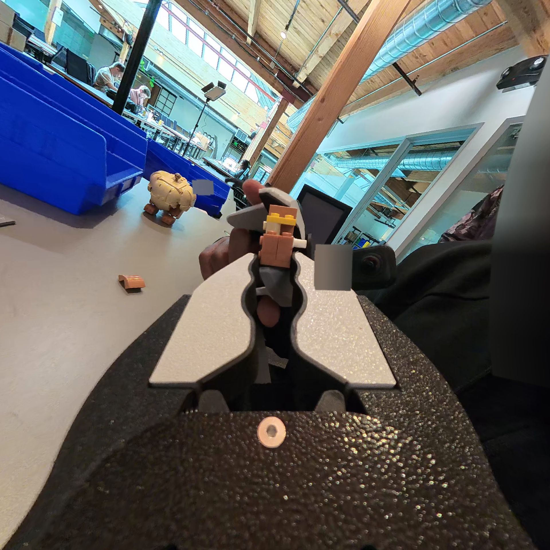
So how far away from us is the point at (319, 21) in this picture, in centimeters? Maybe 353 cm.
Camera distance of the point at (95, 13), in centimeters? That's 460 cm.
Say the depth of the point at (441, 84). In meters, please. Approximately 2.68 m.
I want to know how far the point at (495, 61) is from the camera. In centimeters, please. Depth: 213 cm.
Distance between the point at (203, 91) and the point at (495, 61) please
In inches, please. I'd say 133 in.
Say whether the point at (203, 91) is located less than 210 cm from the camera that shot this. no
